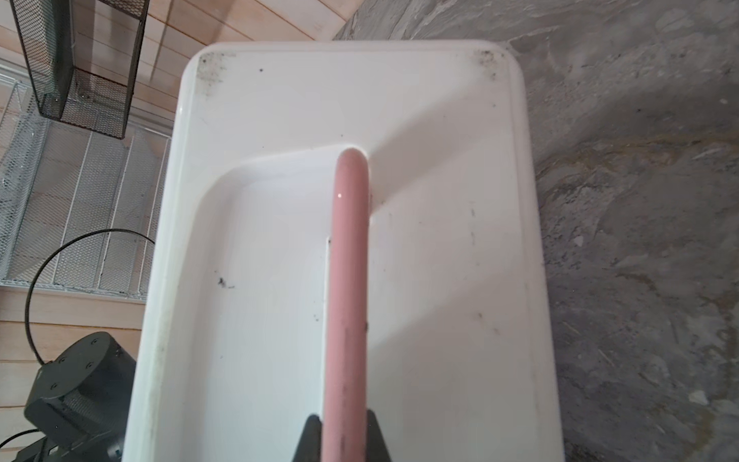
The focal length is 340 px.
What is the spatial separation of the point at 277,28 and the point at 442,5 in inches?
13.15

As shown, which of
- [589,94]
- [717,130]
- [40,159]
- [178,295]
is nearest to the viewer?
[178,295]

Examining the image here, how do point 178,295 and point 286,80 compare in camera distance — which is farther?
point 286,80

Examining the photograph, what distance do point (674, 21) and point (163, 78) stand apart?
2.599 feet

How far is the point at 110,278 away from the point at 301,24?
0.58m

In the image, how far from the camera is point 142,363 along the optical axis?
0.09 m

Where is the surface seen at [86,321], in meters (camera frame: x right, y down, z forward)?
(-0.589, 0.177, 0.638)

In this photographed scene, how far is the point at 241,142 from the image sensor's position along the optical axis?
108 millimetres

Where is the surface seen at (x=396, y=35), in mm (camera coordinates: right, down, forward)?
(29, -218, 416)

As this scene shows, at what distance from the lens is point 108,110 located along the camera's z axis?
632 mm

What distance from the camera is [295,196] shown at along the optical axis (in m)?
0.10

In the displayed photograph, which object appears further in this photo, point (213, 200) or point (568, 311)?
point (568, 311)

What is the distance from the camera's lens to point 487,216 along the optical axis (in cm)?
10.2

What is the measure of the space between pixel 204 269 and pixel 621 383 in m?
0.22

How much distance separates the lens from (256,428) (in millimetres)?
88

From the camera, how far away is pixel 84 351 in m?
0.25

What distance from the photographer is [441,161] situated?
12.0 cm

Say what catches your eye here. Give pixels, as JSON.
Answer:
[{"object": "handle", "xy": [349, 282]}, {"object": "lid", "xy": [447, 255]}]
